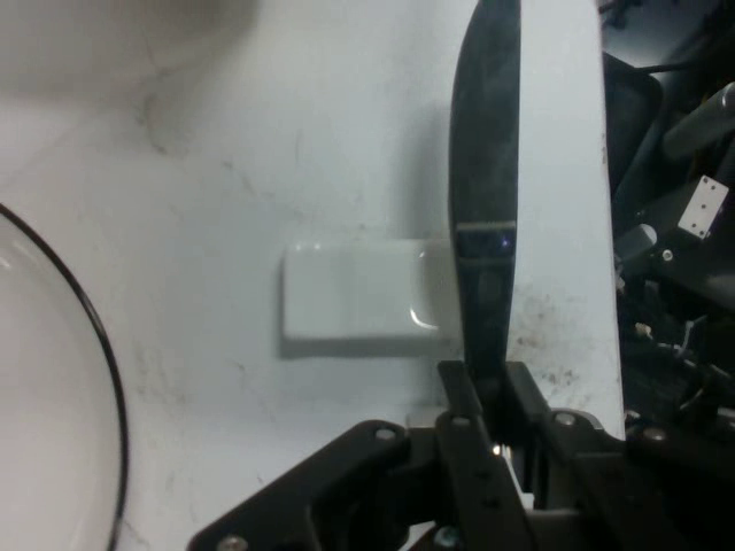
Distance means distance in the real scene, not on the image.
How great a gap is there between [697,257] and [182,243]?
41.4 centimetres

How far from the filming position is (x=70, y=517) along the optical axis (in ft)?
0.710

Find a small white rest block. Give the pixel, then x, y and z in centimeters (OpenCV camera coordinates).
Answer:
(355,305), at (-0.4, 0.9, 20.9)

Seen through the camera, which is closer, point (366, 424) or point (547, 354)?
point (366, 424)

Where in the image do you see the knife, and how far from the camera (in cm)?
(485, 171), 17.4 cm

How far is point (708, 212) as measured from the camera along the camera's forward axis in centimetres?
46.0

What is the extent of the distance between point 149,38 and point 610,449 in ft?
0.625

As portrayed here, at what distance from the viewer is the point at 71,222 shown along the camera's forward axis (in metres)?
0.226

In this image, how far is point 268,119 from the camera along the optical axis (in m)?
0.228

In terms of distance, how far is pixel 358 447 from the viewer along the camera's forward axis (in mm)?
129

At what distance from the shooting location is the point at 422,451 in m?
0.135

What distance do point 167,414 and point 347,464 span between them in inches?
4.54

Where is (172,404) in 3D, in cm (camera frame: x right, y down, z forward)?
(-6.2, 4.1, 22.1)

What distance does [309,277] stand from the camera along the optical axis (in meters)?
0.210

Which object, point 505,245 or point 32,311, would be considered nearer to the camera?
point 505,245

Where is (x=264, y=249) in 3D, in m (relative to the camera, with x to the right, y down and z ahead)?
(-0.033, -0.008, 0.225)

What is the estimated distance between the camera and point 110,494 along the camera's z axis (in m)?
0.217

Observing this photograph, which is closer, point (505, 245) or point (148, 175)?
point (505, 245)

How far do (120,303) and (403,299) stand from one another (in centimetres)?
9.1
